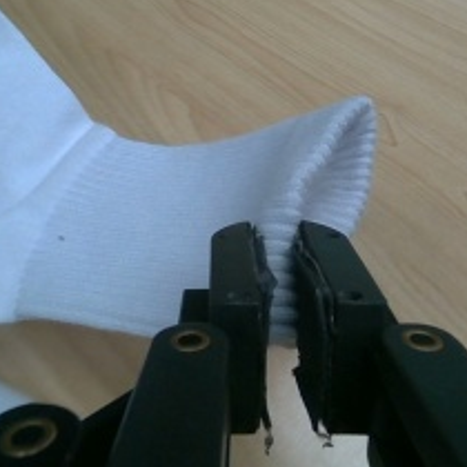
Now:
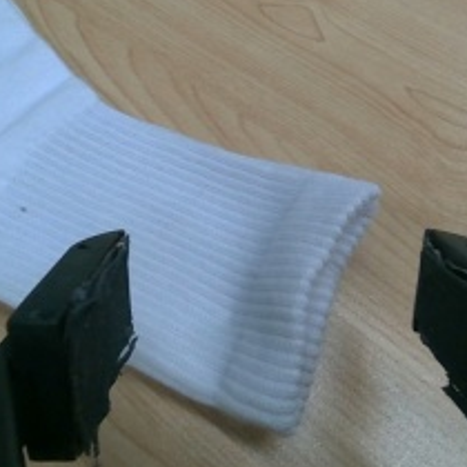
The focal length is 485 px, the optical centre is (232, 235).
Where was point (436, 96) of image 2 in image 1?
out of view
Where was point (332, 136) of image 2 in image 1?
[402, 231]
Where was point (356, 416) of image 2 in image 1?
out of view
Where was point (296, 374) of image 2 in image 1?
hidden
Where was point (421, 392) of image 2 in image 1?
out of view
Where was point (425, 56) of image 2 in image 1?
out of view
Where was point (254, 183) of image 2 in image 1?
hidden
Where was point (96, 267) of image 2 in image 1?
on the gripper
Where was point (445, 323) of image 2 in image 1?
on the gripper
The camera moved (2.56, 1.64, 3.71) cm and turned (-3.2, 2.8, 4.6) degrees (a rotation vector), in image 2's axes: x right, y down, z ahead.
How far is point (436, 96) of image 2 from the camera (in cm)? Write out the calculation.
Same point in image 1: out of view, so can't triangulate
Depth ≈ 17.7 cm
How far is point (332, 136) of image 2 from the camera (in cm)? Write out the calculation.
Same point in image 1: (402, 231)
Lens distortion: small
Corrected for the turn = (402, 231) rotated by (3.2, -2.8, -4.6) degrees = (374, 192)
Shift in y = 192 - 136 = 56 px
Pixels from centre = 192 - 235 = -43 px
Depth = (focal length * move down - pixels from centre * move ahead) / shift = (485 * 1.64 - (-43) * 3.71) / 56 = (795.4 - (-159.53)) / 56 = 954.93 / 56 = 17.1 cm
